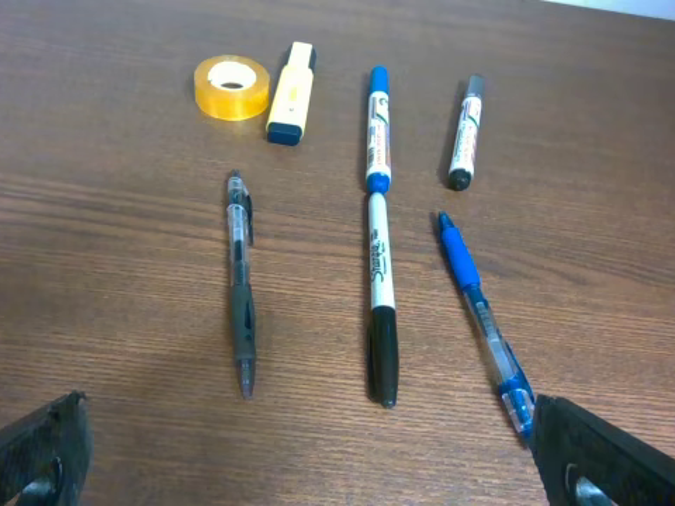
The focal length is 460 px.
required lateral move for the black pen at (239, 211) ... left
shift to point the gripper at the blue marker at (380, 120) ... 4.5 centimetres right and 2.1 centimetres up
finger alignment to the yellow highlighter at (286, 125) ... 2.2 centimetres left and 2.0 centimetres up
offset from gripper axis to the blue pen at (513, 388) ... 9.5 centimetres right and 7.9 centimetres down
